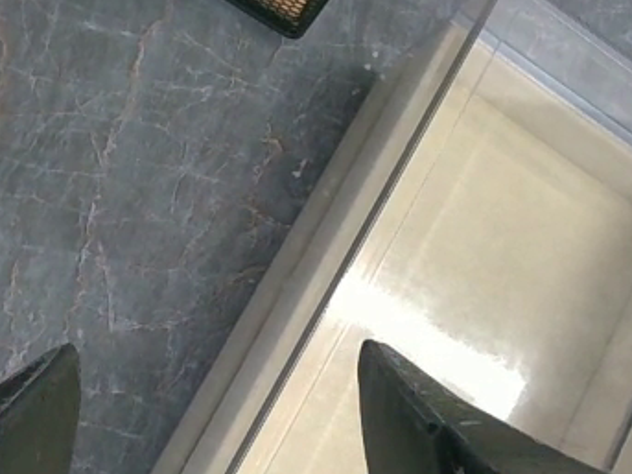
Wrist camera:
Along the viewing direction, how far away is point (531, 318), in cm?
Close to 30.3 centimetres.
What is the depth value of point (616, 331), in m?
About 0.314 metres.
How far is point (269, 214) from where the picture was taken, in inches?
It's about 12.5 inches away.
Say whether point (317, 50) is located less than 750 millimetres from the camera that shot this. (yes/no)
yes
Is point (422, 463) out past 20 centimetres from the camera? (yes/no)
no
